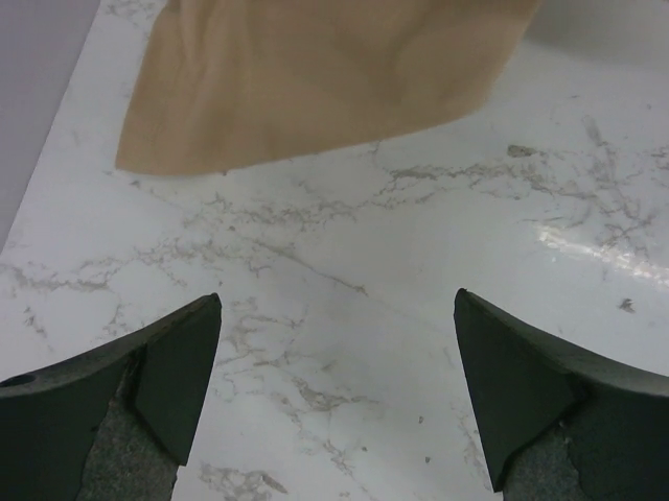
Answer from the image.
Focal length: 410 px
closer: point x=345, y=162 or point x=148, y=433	point x=148, y=433
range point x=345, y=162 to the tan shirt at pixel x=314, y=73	6.2 cm
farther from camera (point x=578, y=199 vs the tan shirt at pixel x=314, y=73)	the tan shirt at pixel x=314, y=73
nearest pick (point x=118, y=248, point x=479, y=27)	point x=479, y=27
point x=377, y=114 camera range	25.1 cm
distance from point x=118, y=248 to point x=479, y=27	27.6 cm
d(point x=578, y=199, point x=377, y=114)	12.5 cm
